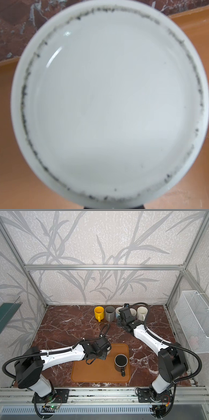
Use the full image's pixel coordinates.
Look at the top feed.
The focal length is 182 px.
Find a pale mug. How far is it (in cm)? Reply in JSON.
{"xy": [109, 96], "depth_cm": 6.4}
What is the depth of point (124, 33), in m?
0.065
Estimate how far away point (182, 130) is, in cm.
6.5
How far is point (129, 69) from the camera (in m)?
0.065
